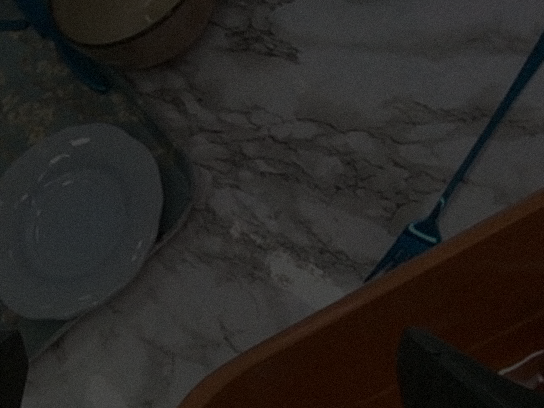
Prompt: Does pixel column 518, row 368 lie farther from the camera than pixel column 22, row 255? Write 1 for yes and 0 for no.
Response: 0

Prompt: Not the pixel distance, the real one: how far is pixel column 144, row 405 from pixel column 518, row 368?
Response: A string stretched from pixel column 144, row 405 to pixel column 518, row 368 would measure 22.5cm.

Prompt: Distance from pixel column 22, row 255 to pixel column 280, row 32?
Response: The distance separating pixel column 280, row 32 and pixel column 22, row 255 is roughly 25.0cm.

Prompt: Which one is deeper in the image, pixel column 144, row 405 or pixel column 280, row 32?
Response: Between pixel column 280, row 32 and pixel column 144, row 405, the one lying at greater depth is pixel column 280, row 32.

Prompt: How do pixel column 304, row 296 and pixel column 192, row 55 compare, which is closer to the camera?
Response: Between pixel column 304, row 296 and pixel column 192, row 55, the lens is nearest to pixel column 304, row 296.

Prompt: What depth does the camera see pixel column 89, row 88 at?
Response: The scene depth at pixel column 89, row 88 is 52.7cm.

